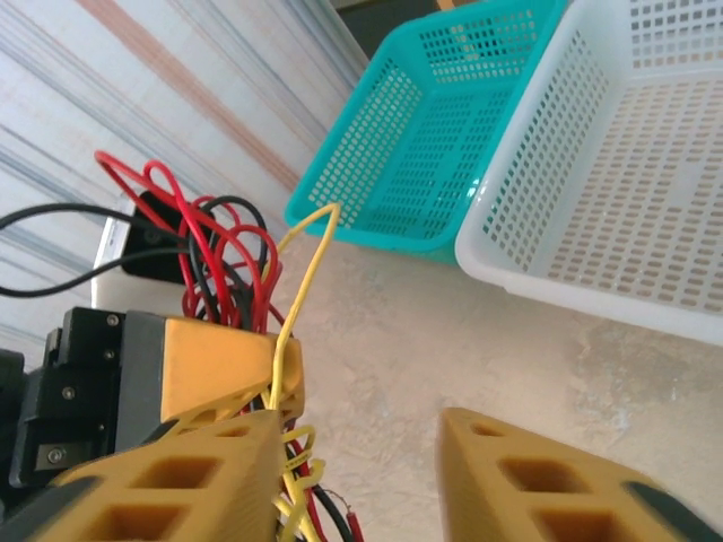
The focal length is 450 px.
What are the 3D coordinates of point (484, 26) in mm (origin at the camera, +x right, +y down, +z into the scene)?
(161, -311, 569)

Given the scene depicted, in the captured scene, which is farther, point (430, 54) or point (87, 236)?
point (430, 54)

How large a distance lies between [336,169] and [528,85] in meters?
0.268

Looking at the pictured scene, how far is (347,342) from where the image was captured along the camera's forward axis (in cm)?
55.4

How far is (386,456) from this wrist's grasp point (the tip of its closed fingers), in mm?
391

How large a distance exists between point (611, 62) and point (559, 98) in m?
0.095

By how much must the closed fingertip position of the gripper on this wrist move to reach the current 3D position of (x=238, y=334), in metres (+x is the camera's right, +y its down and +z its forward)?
(-0.043, -0.010, 0.063)

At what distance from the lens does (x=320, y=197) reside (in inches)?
23.64

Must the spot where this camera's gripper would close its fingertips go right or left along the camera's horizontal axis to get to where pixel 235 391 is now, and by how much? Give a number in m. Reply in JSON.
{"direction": "left", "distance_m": 0.042}

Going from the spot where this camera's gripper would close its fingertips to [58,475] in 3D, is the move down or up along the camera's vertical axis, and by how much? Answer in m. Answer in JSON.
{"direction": "down", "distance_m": 0.045}

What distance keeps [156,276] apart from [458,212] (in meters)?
0.281

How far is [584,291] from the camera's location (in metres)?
0.311

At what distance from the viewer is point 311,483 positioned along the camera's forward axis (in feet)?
0.473

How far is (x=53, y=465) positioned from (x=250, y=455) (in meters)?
0.144

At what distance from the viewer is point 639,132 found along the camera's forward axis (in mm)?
455

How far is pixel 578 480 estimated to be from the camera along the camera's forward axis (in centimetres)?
6.5

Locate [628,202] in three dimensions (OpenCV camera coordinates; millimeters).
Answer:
(261, -63, 426)

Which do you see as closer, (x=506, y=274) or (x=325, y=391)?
(x=506, y=274)

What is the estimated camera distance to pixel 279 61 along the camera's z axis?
738mm

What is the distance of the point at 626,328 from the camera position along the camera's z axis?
1.253 feet

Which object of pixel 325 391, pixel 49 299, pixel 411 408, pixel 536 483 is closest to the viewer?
pixel 536 483

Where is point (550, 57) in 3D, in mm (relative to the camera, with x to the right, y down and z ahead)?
(192, -212, 442)

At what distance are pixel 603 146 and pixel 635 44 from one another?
111 millimetres

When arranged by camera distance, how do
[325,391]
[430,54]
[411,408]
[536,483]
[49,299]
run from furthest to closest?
[430,54] > [49,299] > [325,391] > [411,408] > [536,483]

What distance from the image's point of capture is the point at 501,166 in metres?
0.412

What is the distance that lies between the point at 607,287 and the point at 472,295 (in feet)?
0.432

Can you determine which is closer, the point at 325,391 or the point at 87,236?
the point at 325,391
